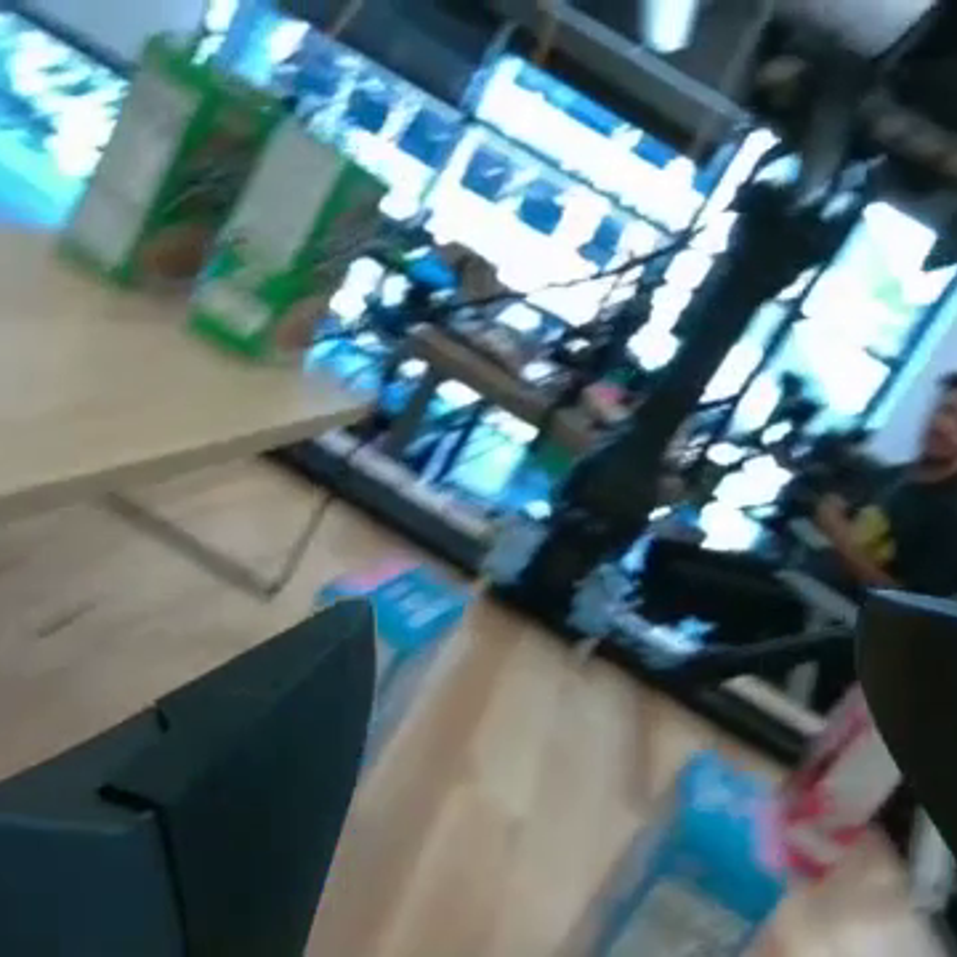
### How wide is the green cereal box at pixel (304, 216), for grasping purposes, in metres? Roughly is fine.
0.06 metres

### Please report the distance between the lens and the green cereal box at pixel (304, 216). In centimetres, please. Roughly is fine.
43 centimetres

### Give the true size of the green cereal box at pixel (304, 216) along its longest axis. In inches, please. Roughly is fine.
4 inches

